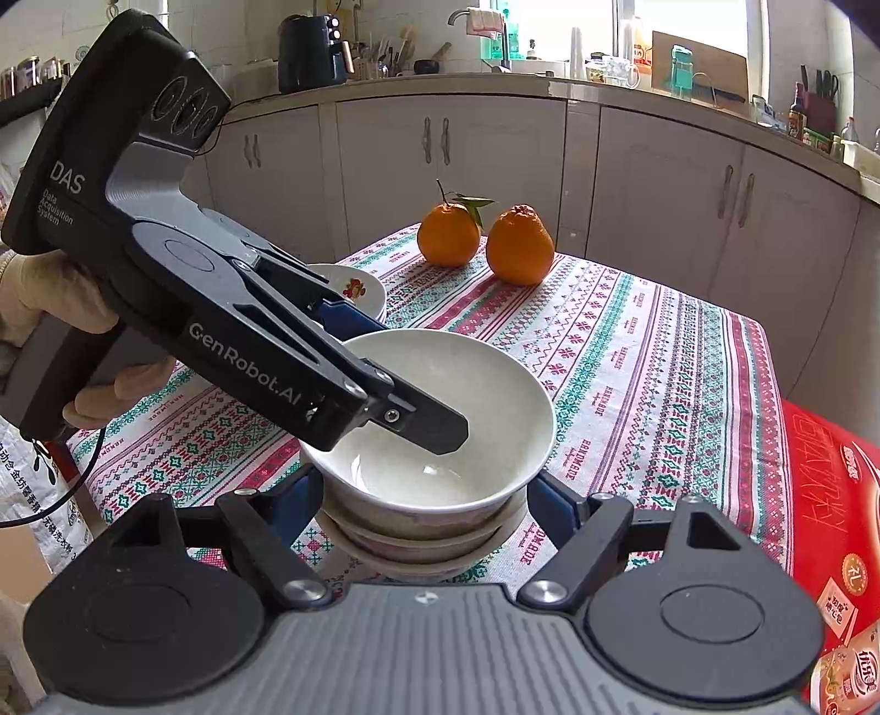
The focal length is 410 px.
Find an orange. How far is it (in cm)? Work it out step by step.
Position in the image: (521, 249)
Edges: (499, 216), (538, 283)
Size in pixels = sqrt((538 - 499)^2 + (283 - 216)^2) = 78 px
True size: about 9.0 cm
Depth = focal length * true size / size in pixels = 410 * 9.0 / 78 = 47.3 cm
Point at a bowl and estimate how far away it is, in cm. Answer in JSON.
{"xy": [401, 490], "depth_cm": 16.8}
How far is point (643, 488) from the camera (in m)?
0.25
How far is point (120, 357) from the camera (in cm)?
12.3
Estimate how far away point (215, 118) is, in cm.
13.2
